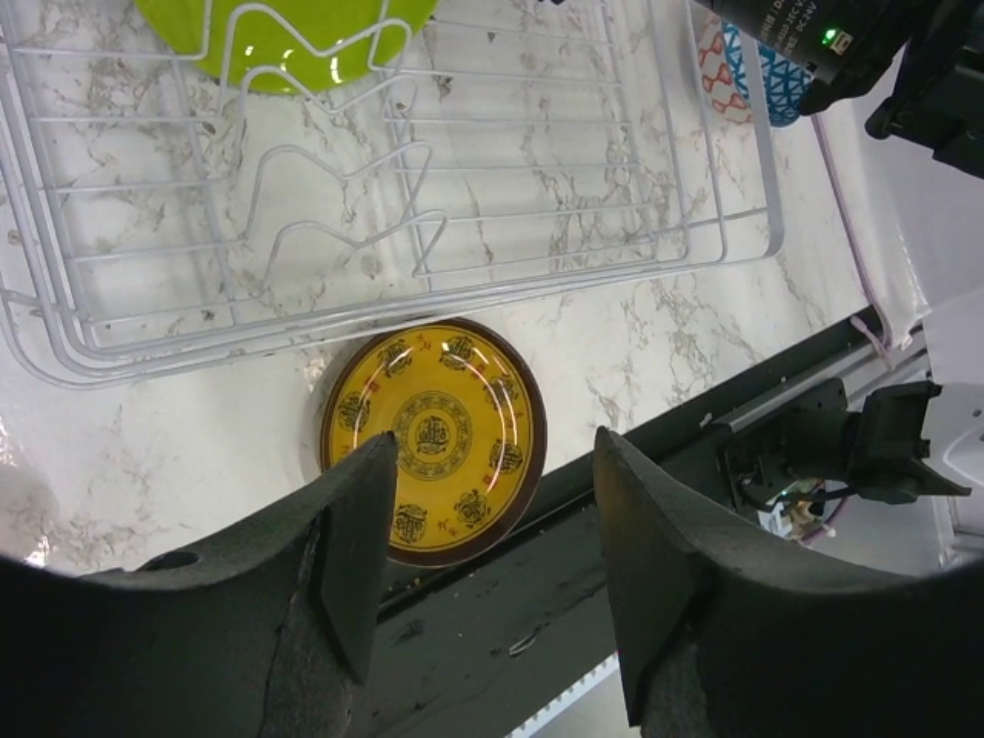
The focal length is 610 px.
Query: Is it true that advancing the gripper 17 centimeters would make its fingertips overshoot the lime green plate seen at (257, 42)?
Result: no
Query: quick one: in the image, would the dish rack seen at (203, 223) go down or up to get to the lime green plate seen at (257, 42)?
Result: up
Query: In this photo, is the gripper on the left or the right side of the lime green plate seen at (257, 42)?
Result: right
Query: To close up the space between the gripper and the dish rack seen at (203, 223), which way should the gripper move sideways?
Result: left
